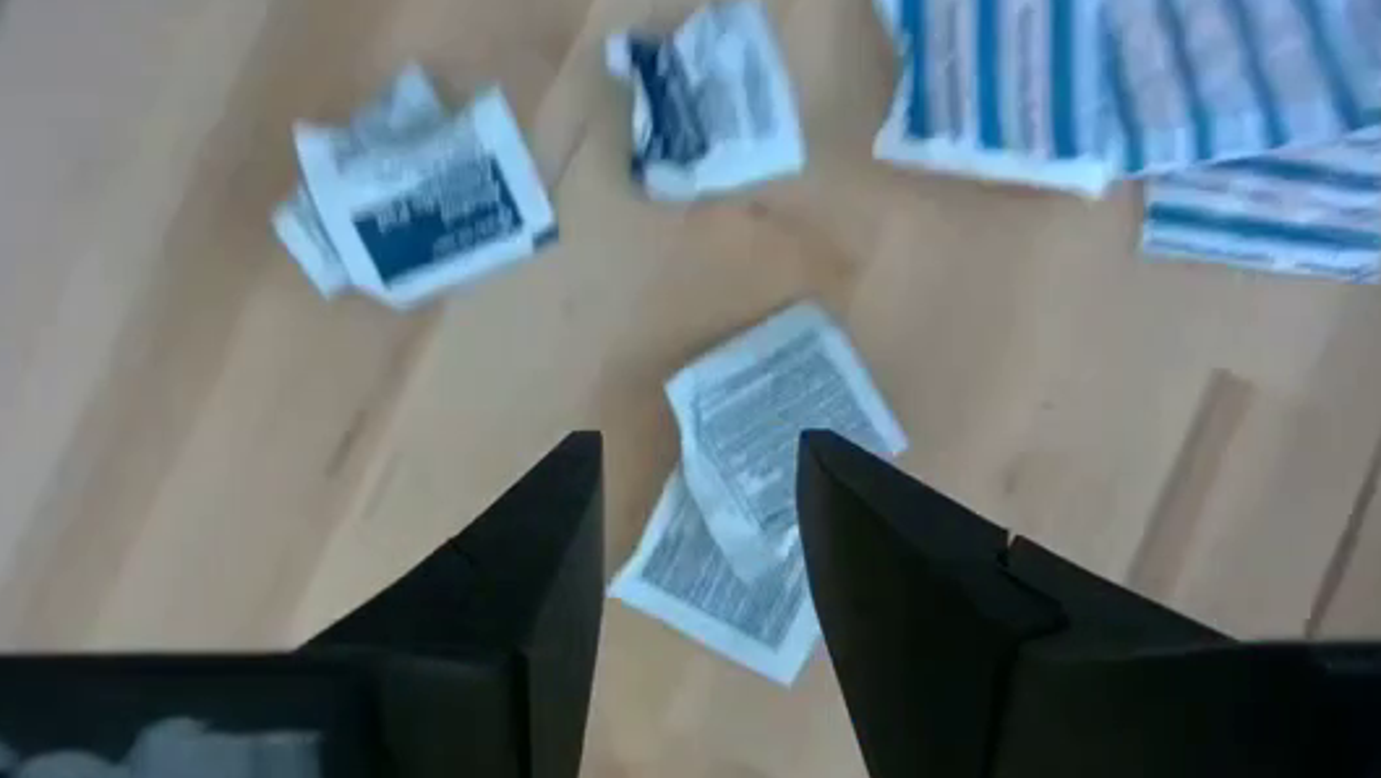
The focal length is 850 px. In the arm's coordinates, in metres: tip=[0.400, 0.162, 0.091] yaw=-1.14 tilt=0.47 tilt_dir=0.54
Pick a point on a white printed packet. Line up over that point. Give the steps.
White printed packet: at (713, 116)
Spot straight below the gripper: (704, 454)
Error right in the image: about 0.003 m
Error up in the image: about 0.081 m
Image right, in the arm's axes = (cos(yaw), sin(yaw)) = (cos(-1.14), sin(-1.14)) = (0.418, -0.909)
Image up, in the arm's axes = (-sin(yaw), cos(yaw)) = (0.909, 0.418)
Move = error right * image right + error up * image up = 0.003 * (0.418, -0.909) + 0.081 * (0.909, 0.418) = (0.075, 0.031) m
Target = tip + move = (0.400, 0.162) + (0.075, 0.031) = (0.475, 0.193) m
Distance to move = sqrt(0.075^2 + 0.031^2) = 0.081 m
Lined up already (within 0.02 m)? 0.081 >= 0.02, so no
